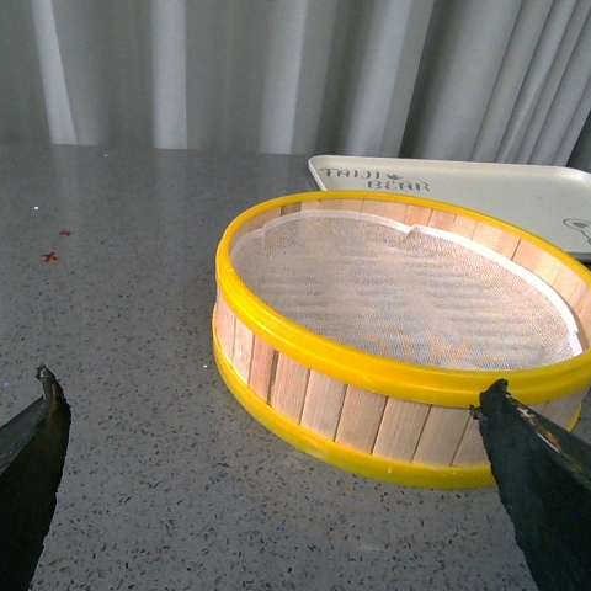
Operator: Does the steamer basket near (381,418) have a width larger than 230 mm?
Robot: No.
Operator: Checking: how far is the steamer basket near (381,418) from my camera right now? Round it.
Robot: 0.21 m.
